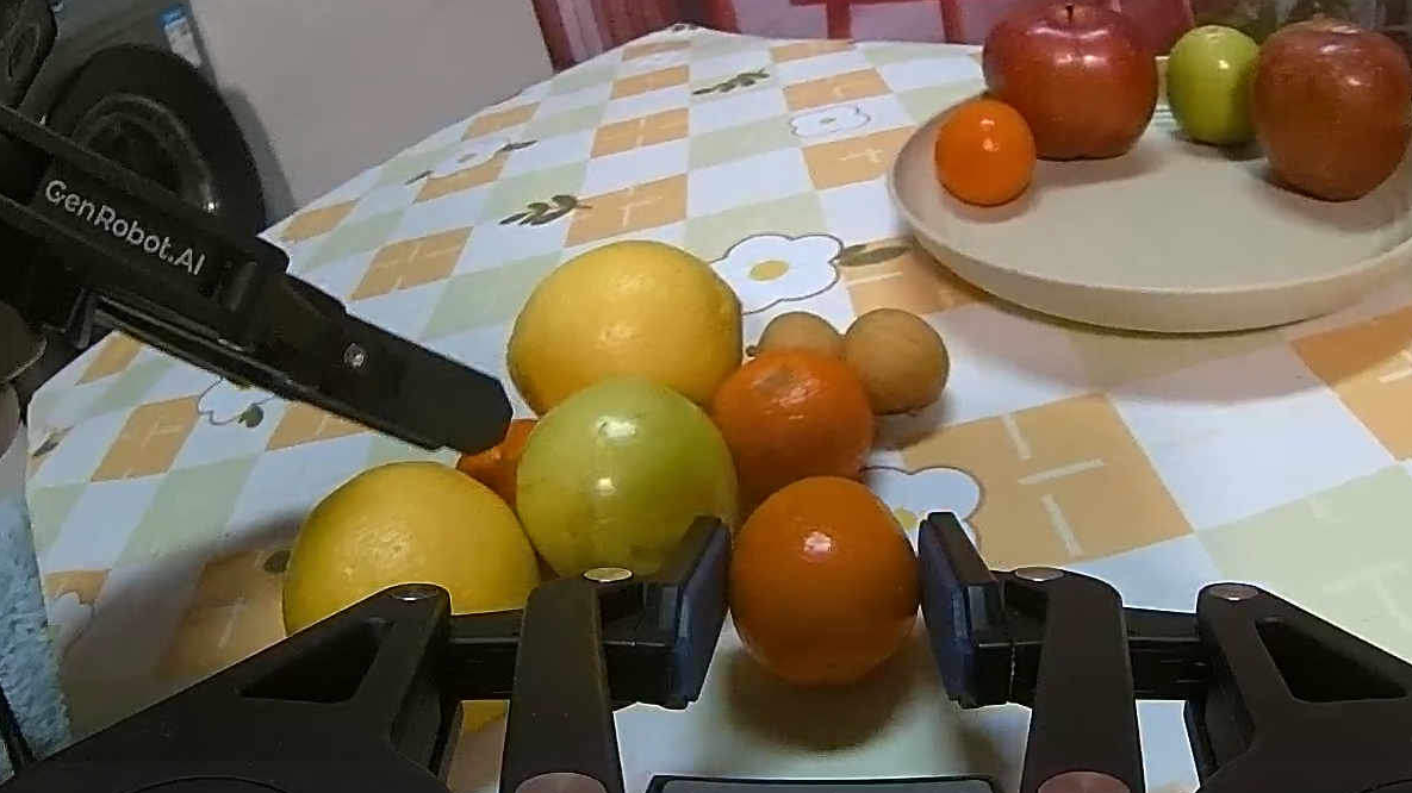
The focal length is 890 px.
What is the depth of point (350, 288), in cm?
38.3
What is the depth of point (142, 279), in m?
0.12
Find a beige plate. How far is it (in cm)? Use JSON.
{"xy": [1159, 238], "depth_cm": 27.2}
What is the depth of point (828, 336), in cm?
23.1
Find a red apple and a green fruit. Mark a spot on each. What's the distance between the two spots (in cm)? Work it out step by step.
Red apple: pixel (1074, 66), depth ~ 30.0 cm
Green fruit: pixel (623, 463), depth ~ 16.3 cm
Offset across the image ~ 17.4 cm
Depth offset = 30.0 - 16.3 = 13.7 cm
Total distance = sqrt(offset across the image**2 + depth offset**2) = sqrt(17.4**2 + 13.7**2) = 22.1 cm
